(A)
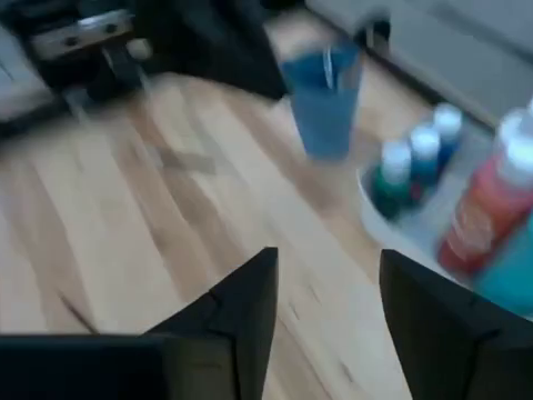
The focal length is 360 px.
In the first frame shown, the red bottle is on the right.
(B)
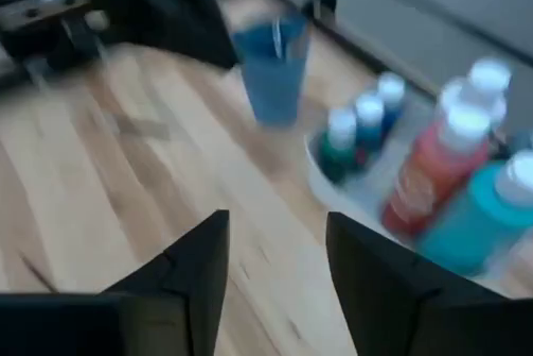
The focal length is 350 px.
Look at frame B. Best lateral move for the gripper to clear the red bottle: left.
